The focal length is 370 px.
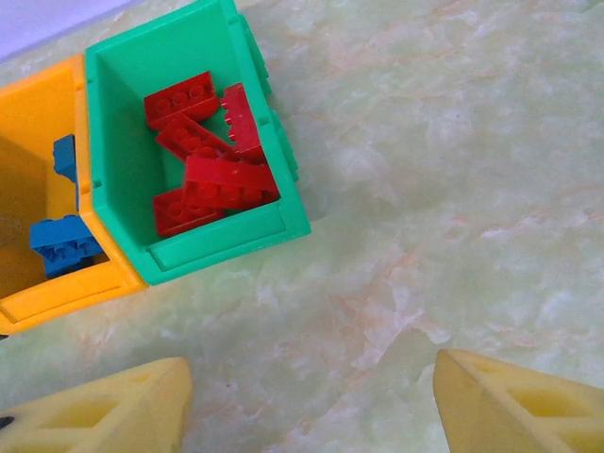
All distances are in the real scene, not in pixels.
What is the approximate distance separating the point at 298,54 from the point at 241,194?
6.10 inches

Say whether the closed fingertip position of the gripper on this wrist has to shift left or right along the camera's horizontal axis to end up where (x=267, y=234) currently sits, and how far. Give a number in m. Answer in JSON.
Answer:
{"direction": "left", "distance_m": 0.026}

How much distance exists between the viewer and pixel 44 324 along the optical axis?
0.981 ft

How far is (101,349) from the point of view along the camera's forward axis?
11.04 inches

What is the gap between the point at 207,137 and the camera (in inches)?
11.34

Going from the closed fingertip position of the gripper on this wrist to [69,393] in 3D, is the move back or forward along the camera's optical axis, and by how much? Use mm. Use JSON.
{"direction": "back", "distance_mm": 21}

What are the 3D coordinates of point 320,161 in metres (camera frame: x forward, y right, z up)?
(0.289, 0.012, 0.051)

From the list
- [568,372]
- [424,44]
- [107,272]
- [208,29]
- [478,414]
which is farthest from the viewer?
[424,44]

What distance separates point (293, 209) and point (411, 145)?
11.0cm

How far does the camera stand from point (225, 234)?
9.50 inches

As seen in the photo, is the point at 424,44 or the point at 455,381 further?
the point at 424,44

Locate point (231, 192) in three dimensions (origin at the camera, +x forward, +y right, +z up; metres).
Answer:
(0.255, -0.051, 0.024)

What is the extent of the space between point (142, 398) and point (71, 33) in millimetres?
492

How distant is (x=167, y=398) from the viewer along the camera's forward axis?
0.263 ft

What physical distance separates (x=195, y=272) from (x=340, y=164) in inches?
5.47

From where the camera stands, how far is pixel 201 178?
0.776 ft

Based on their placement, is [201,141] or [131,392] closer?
[131,392]

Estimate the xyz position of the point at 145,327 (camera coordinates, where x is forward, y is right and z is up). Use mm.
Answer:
(278, -121, -77)

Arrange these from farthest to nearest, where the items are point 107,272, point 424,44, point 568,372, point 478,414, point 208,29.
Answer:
point 424,44 → point 208,29 → point 107,272 → point 568,372 → point 478,414

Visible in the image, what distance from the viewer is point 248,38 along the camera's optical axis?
0.259 meters

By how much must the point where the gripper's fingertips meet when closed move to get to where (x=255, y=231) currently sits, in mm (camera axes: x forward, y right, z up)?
(149, -34, 33)

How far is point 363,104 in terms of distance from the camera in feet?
0.974

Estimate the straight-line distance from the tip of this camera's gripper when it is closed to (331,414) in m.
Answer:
0.160

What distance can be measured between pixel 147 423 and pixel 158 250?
18.5 cm

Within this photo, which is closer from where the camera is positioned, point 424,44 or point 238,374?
point 238,374

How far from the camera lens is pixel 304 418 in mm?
233

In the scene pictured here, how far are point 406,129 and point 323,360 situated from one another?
17.9 cm
